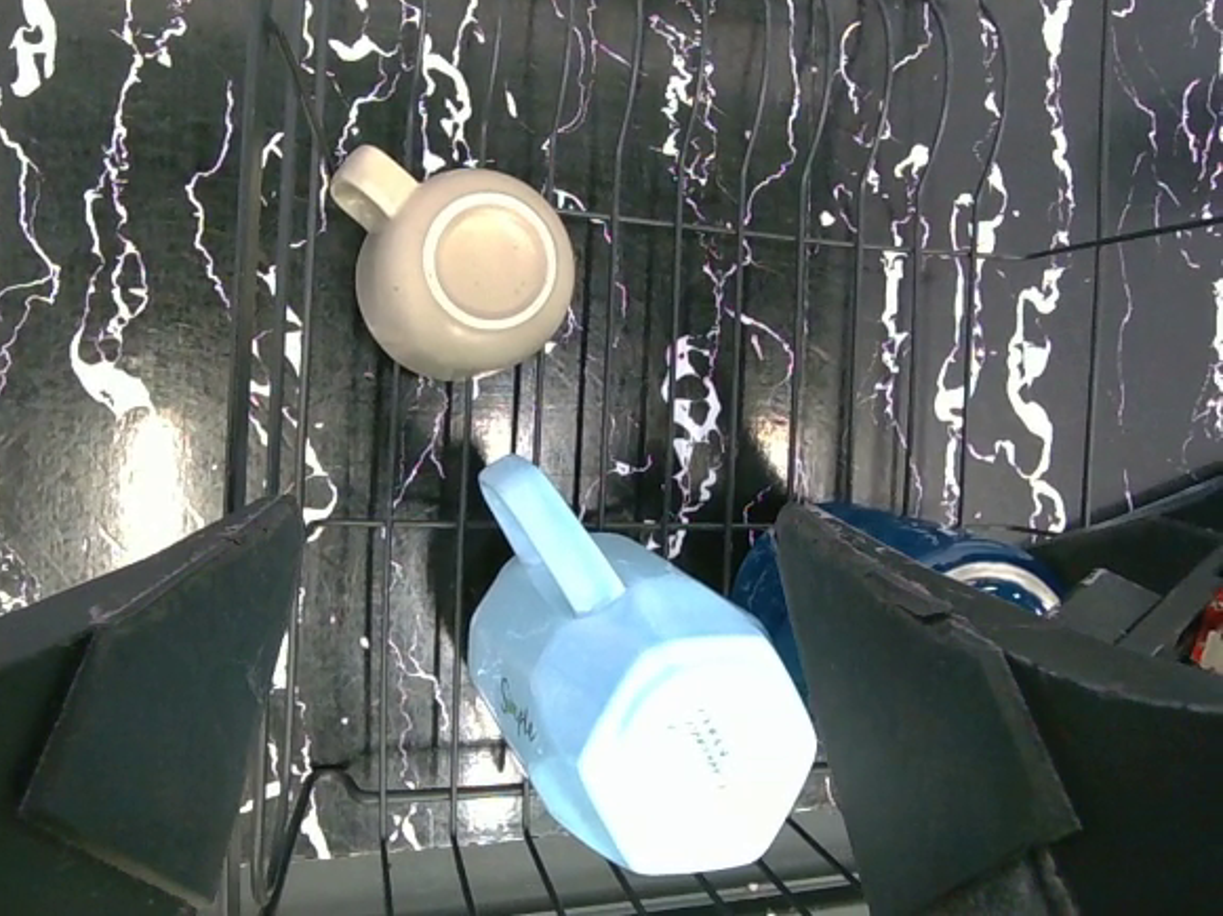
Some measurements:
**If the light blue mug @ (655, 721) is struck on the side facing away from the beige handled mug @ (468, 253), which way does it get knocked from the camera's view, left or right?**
left

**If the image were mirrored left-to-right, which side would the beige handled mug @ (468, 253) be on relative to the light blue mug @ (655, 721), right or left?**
right

